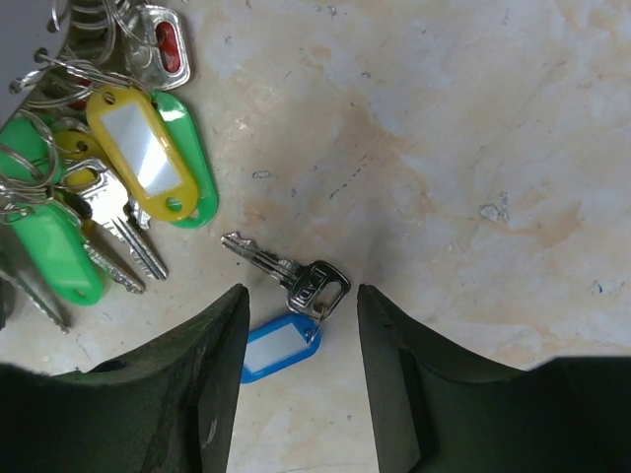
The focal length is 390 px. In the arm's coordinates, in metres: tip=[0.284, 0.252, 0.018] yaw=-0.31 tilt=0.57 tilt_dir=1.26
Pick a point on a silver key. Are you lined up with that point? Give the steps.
Silver key: at (10, 275)
Going straight down, the gripper lands at: (305, 287)
Error right in the image ≈ -0.114 m
Error up in the image ≈ 0.005 m
Image right, in the arm's axes = (cos(yaw), sin(yaw)) = (cos(-0.31), sin(-0.31)) = (0.952, -0.305)
Image up, in the arm's axes = (-sin(yaw), cos(yaw)) = (0.305, 0.952)
Move = error right × image right + error up × image up = -0.114 × (0.952, -0.305) + 0.005 × (0.305, 0.952) = (-0.107, 0.040) m
New position = tip + move = (0.284, 0.252) + (-0.107, 0.040) = (0.177, 0.292) m
Distance to move = √((-0.107)² + 0.040²) = 0.114 m
Lined up (within 0.02 m)? 0.114 ≥ 0.02, so no
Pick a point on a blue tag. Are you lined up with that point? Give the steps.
Blue tag: at (279, 344)
Going straight down, the gripper lands at: (305, 287)
Error right in the image ≈ -0.011 m
Error up in the image ≈ -0.028 m
Image right, in the arm's axes = (cos(yaw), sin(yaw)) = (cos(-0.31), sin(-0.31)) = (0.952, -0.305)
Image up, in the arm's axes = (-sin(yaw), cos(yaw)) = (0.305, 0.952)
Move = error right × image right + error up × image up = -0.011 × (0.952, -0.305) + (-0.028) × (0.305, 0.952) = (-0.019, -0.023) m
New position = tip + move = (0.284, 0.252) + (-0.019, -0.023) = (0.265, 0.229) m
Distance to move = √((-0.019)² + (-0.023)²) = 0.030 m
Lined up (within 0.02 m)? 0.030 ≥ 0.02, so no
